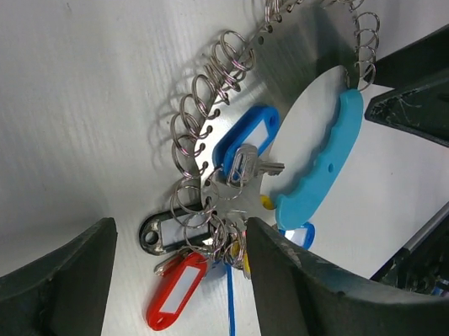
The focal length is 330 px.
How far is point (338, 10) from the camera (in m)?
0.21
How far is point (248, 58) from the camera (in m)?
0.18
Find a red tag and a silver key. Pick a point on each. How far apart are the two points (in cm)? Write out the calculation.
Red tag: at (176, 288), depth ≈ 17.7 cm
Silver key: at (248, 166), depth ≈ 18.2 cm
Offset across the image ≈ 7.7 cm
Depth offset = 18.2 − 17.7 = 0.5 cm
Total distance = √(offset across the image² + depth offset²) = √(7.7² + 0.5²) = 7.7 cm
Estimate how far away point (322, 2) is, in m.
0.20
